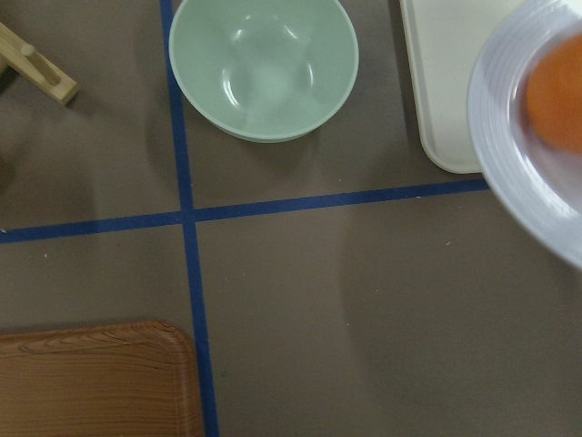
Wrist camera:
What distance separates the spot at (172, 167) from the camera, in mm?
Around 339 mm.
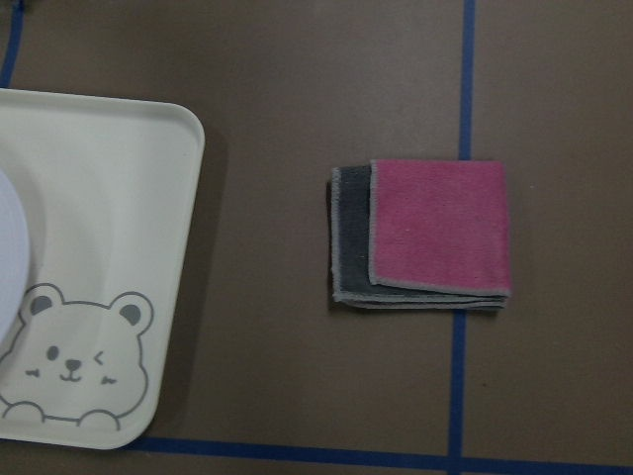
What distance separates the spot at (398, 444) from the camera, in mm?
Around 337 mm.
